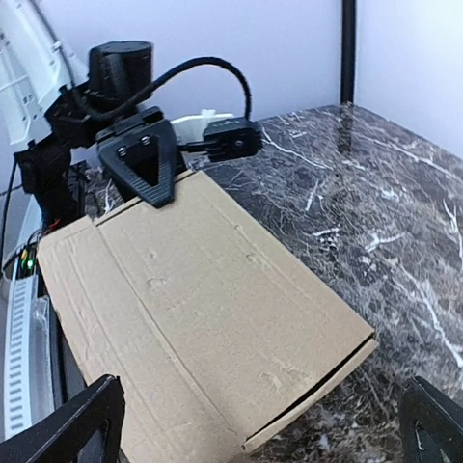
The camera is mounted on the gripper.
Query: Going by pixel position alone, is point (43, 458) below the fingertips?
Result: yes
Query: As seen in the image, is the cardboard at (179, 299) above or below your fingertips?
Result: above
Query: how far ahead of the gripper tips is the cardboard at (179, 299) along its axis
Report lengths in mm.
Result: 85 mm
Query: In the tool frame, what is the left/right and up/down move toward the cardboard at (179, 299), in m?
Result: 0.047 m to the left, 0.025 m down
